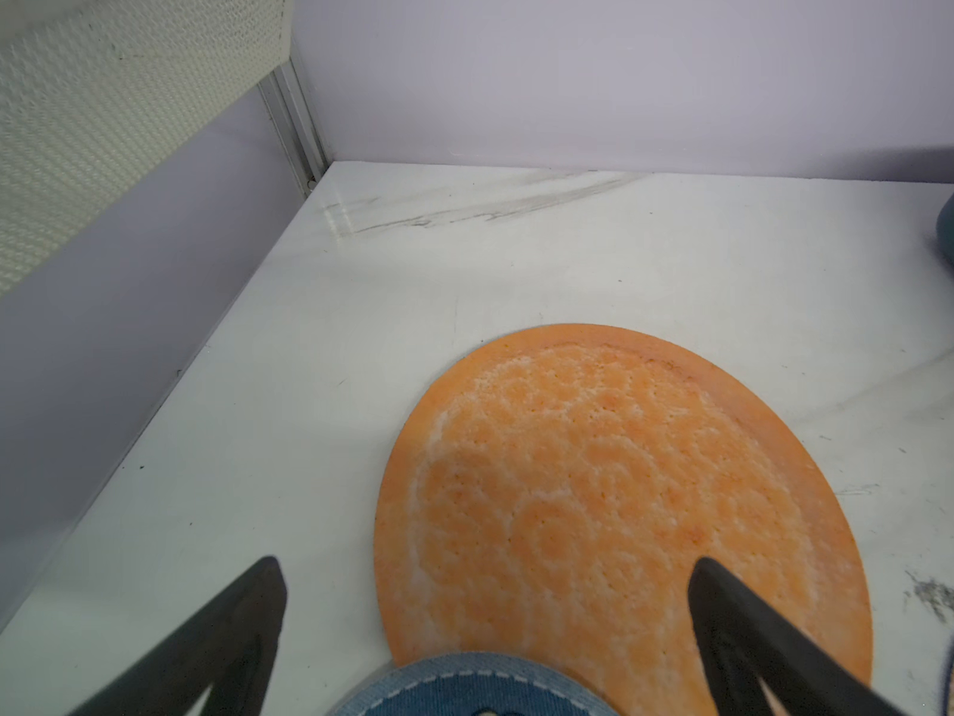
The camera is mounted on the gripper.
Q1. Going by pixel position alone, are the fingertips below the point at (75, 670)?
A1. no

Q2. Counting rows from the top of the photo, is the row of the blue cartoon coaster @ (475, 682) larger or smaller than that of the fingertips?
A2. larger

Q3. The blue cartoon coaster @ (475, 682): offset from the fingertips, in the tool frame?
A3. 0.7 cm left, 8.3 cm down, 2.0 cm forward

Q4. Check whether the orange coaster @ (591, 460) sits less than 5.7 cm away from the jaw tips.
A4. no

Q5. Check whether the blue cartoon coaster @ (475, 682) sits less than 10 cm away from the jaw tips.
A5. yes

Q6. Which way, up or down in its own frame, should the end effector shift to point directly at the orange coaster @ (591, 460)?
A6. down

